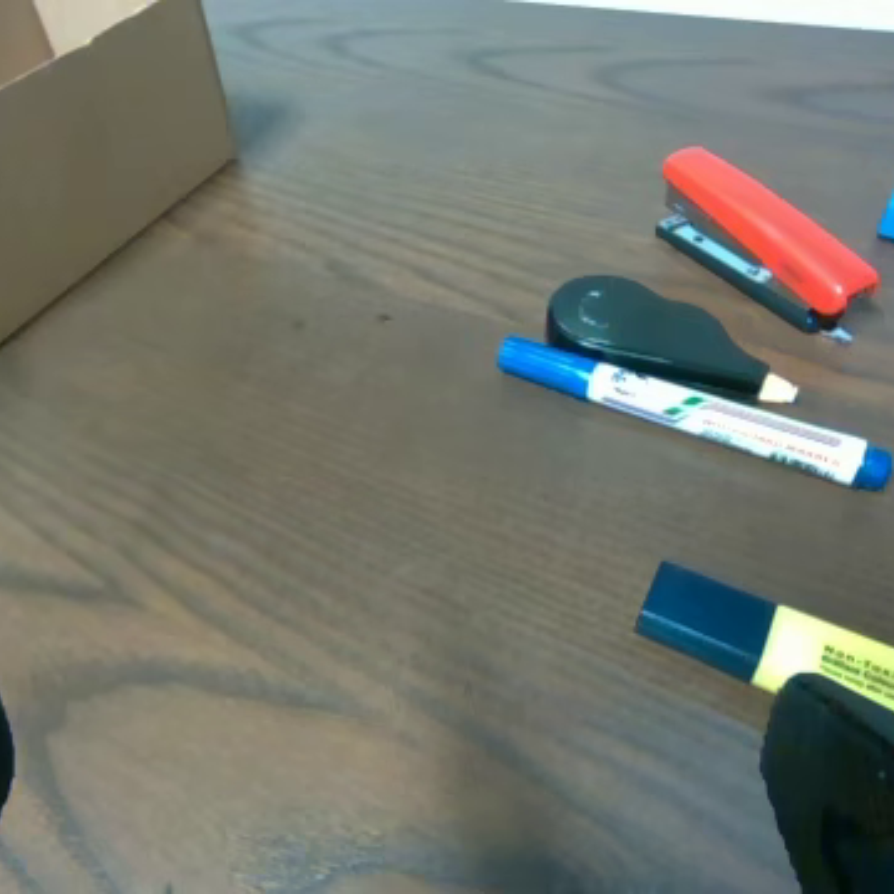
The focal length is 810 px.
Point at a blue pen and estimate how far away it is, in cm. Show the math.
Location: (835, 455)
Opposite edges: (503, 348), (891, 474)
Apparent span = √((891 - 503)² + (474 - 348)²) = 408 px
Actual span ≈ 13.8 cm
Depth = focal length · actual span / apparent span = 810 · 13.8 / 408 = 27.4 cm
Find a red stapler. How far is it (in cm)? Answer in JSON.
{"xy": [736, 227], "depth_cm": 32.7}
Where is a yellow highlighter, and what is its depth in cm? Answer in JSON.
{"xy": [746, 634], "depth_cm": 22.0}
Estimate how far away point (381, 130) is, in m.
0.480
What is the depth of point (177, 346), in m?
0.362
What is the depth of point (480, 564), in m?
0.265
